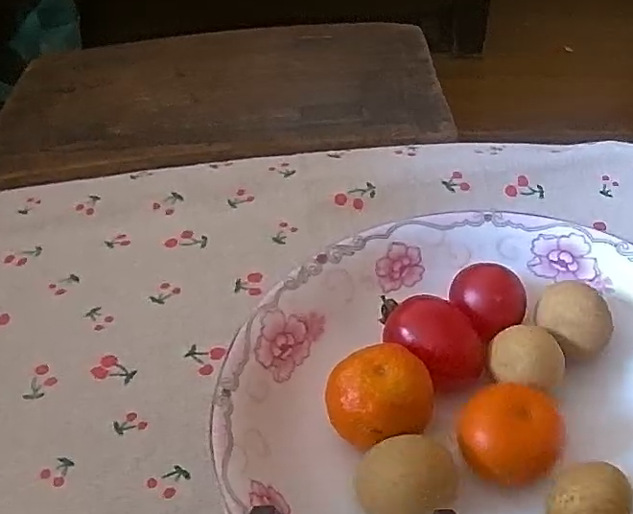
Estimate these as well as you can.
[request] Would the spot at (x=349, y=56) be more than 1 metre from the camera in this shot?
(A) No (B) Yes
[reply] A
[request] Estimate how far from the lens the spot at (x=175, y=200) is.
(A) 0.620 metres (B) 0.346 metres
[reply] B
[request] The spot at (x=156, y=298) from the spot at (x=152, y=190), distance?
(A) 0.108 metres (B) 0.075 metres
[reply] B
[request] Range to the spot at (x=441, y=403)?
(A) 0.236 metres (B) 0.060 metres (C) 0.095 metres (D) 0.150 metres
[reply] A
